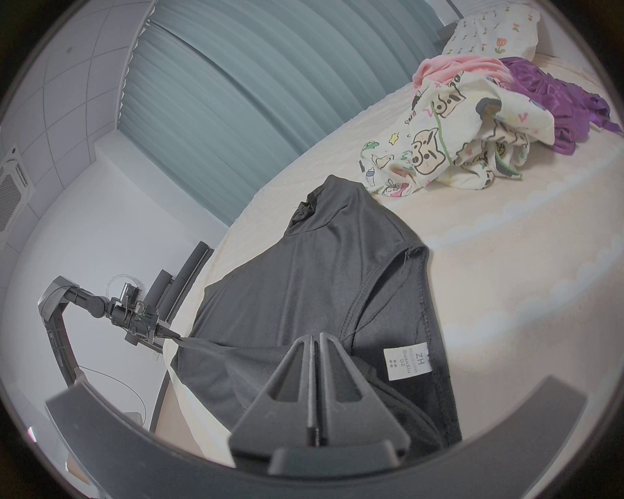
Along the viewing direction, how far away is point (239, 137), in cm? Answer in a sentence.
The range from the camera to point (239, 137) is 140.2 centimetres.
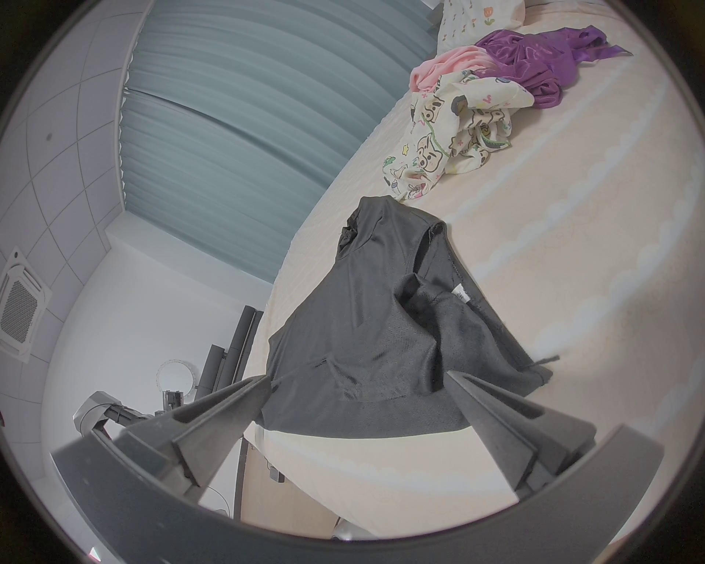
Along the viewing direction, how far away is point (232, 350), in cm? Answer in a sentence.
The range from the camera to point (232, 350) is 194.9 centimetres.
